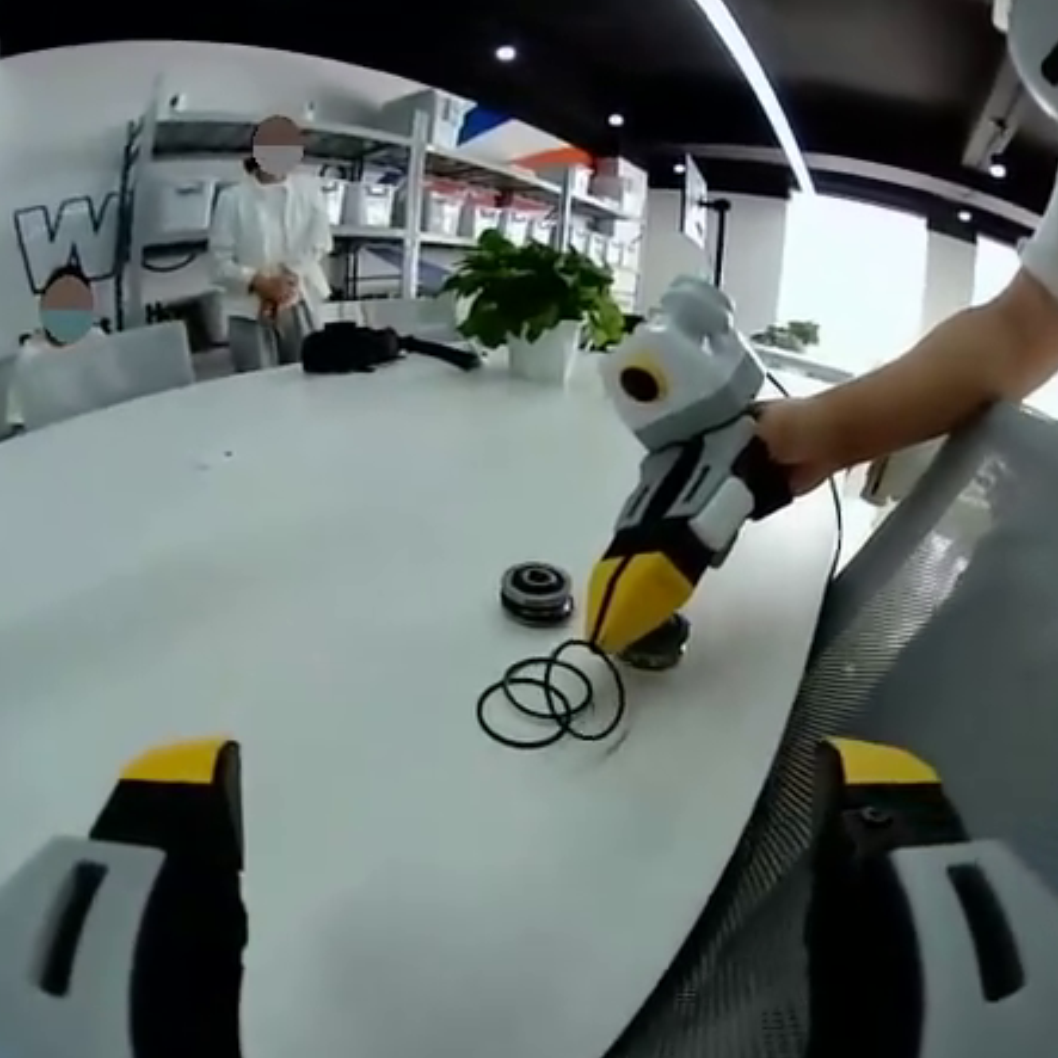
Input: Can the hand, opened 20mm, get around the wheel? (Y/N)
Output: N
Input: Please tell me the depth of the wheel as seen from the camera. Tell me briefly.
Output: Looks like 289mm.
